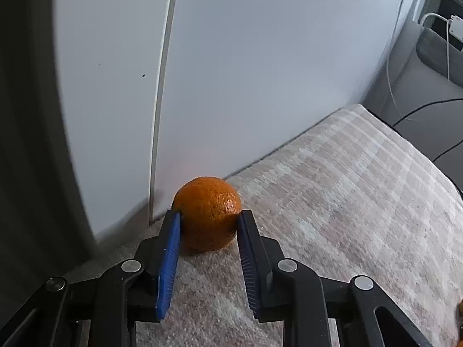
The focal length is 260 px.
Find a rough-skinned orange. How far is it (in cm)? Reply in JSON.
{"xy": [208, 218], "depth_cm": 11.3}
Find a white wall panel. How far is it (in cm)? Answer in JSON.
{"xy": [255, 42], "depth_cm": 11.8}
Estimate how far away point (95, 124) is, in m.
0.078
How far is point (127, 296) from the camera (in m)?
0.065
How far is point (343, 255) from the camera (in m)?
0.142
